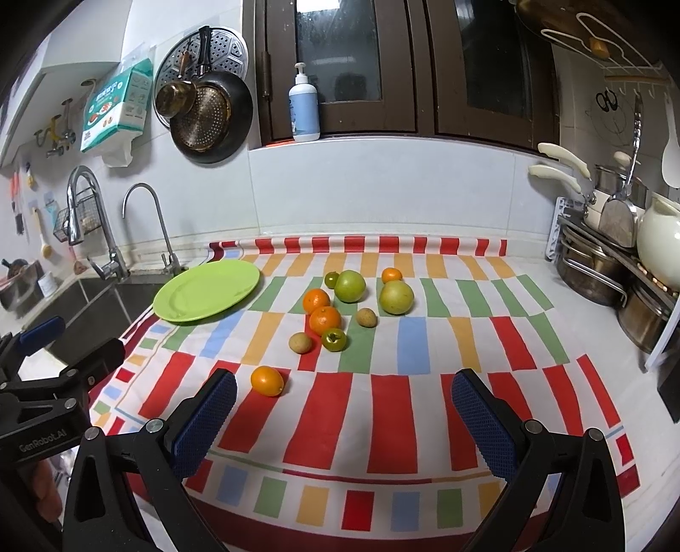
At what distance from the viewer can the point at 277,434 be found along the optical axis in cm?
22.3

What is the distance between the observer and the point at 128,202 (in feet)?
1.88

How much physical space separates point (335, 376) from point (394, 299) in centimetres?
13.6

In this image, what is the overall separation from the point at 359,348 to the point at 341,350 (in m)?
0.02

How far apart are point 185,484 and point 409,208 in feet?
1.94

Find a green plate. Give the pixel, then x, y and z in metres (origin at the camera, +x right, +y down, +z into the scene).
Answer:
[207,291], at (-0.262, -0.002, 0.456)

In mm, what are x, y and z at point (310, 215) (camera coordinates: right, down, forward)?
(-73, -171, 564)

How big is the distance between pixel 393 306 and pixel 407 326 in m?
0.03

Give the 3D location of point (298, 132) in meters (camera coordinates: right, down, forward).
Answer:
(-0.096, -0.336, 0.473)

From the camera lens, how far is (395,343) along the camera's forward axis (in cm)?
32.8

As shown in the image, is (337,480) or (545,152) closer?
(337,480)

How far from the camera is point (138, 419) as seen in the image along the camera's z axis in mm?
216

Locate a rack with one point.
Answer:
(601, 244)

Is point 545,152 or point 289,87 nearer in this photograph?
point 545,152

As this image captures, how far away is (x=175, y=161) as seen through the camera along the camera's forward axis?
0.51 m

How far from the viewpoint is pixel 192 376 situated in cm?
28.4

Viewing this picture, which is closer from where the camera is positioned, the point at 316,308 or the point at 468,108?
the point at 316,308

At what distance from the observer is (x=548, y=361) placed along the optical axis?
0.26 m

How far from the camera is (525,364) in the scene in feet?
0.87
